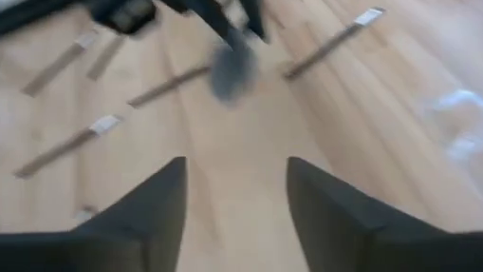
gripper advance to level with the blurred tuft seen at (x=232, y=73) (millimetres): 257
